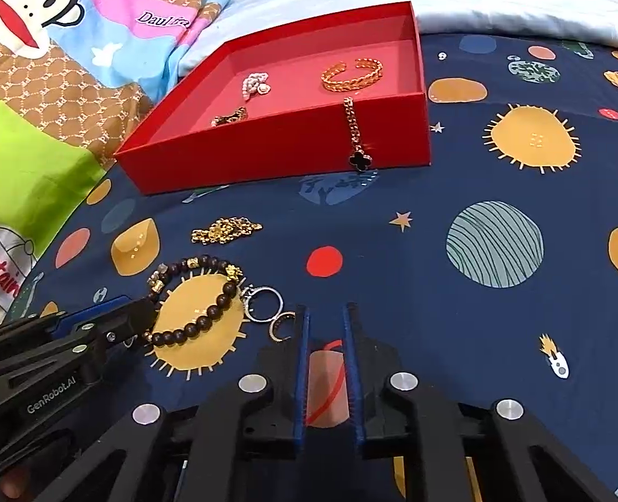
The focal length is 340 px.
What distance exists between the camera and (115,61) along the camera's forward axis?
42.0 centimetres

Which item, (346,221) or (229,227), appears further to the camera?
(229,227)

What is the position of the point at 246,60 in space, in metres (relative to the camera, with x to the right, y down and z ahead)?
(-0.083, -0.242, 0.388)

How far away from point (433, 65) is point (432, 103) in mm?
76

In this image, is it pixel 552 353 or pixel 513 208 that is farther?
pixel 513 208

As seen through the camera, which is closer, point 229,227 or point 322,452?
point 322,452

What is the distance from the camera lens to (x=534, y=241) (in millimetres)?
143

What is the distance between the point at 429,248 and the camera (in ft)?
0.534

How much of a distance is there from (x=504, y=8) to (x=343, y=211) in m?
0.324

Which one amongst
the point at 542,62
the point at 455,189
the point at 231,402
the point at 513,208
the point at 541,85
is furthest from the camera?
the point at 542,62

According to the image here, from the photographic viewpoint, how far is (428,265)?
0.158 m

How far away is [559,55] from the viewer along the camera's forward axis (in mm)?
240

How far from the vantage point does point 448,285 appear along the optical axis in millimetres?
148

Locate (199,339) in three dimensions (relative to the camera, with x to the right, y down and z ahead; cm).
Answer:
(-5.8, 4.7, 17.2)

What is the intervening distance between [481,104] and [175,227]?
0.800 feet

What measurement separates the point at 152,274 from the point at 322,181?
5.07 inches

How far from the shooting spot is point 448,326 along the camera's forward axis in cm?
13.7

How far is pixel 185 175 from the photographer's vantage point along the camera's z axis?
0.798 feet

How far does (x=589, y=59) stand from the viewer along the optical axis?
0.741ft

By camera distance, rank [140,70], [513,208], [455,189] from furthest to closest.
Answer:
[140,70] > [455,189] > [513,208]

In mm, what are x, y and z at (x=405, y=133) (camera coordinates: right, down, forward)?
(53, -65, 177)

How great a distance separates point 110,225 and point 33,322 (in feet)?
0.436

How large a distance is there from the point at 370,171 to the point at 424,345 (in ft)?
0.370
